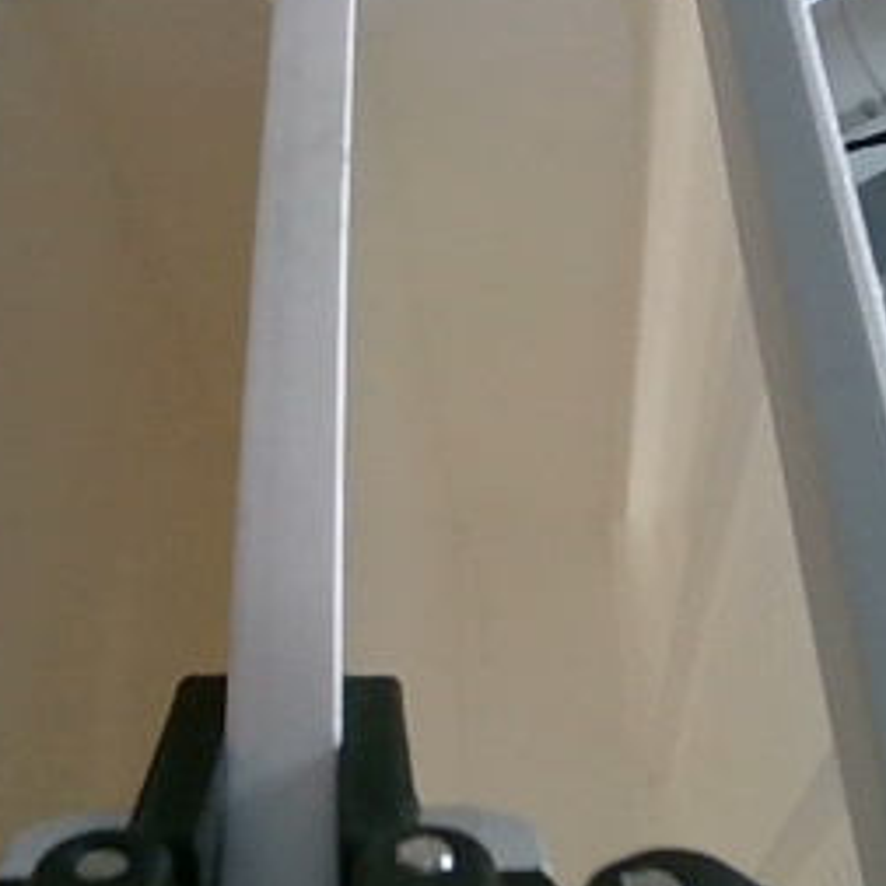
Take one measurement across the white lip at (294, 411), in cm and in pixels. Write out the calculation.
Real span ≈ 1.2 cm
Edge pixels: (242, 410), (347, 412)
Span in pixels = sqrt((347 - 242)^2 + (412 - 410)^2) = 105 px
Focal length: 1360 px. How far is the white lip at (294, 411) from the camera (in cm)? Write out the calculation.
Depth = focal length * real span / span in pixels = 1360 * 1.2 / 105 = 15.5 cm
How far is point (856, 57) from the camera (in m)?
0.707
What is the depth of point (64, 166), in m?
0.252
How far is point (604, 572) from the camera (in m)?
0.422
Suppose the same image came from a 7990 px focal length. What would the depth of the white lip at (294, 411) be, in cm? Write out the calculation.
Depth = focal length * real span / span in pixels = 7990 * 1.2 / 105 = 91.3 cm
